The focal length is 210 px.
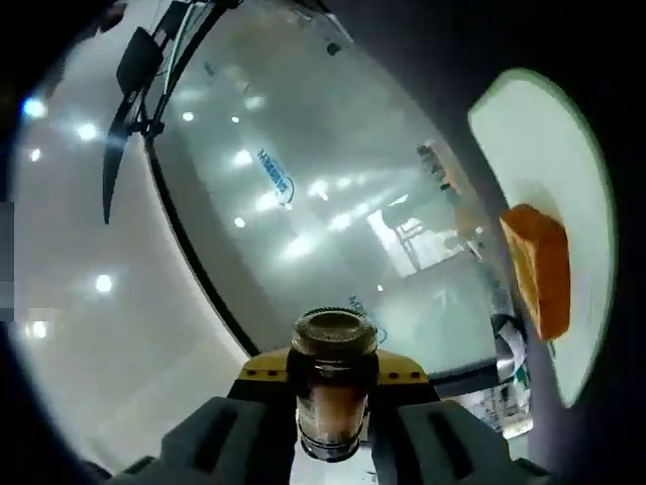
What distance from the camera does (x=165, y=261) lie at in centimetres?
113.8

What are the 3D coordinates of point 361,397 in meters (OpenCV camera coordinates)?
(0.012, 0.068, 0.080)

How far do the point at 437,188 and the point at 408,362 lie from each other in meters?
0.57

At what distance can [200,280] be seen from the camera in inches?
49.63

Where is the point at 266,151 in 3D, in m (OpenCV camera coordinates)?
(-0.260, -0.373, 0.731)

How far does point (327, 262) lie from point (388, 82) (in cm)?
65.0

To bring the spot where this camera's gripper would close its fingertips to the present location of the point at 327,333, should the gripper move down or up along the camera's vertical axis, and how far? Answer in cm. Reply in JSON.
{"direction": "up", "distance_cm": 2.1}

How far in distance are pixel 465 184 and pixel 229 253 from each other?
109.2 cm

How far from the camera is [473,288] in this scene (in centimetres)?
58.3

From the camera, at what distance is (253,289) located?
1044mm

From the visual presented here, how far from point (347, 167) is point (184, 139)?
1096 mm

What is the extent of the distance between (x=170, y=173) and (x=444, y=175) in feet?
5.36

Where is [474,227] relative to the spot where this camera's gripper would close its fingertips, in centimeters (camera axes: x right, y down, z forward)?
(40.0, -11.5, 40.2)

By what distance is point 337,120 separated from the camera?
1.931ft

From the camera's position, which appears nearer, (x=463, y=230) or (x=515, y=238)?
(x=515, y=238)

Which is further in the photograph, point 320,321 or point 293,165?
point 293,165

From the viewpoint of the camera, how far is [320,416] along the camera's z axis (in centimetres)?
8.2

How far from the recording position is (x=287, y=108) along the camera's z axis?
637 millimetres

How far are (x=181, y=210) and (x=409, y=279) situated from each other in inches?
56.60

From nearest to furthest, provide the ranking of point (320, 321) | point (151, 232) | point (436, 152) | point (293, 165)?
point (320, 321) < point (436, 152) < point (293, 165) < point (151, 232)

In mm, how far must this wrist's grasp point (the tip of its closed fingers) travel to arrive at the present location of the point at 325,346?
56

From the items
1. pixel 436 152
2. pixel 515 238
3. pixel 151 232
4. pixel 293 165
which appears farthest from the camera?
pixel 151 232

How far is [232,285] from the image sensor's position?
1132 mm

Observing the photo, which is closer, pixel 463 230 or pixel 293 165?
pixel 463 230

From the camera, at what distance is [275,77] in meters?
0.60

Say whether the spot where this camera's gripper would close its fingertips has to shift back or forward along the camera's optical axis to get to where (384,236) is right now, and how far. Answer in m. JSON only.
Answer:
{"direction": "forward", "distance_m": 0.533}

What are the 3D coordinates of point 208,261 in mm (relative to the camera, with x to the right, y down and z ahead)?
(-799, 81, 1182)
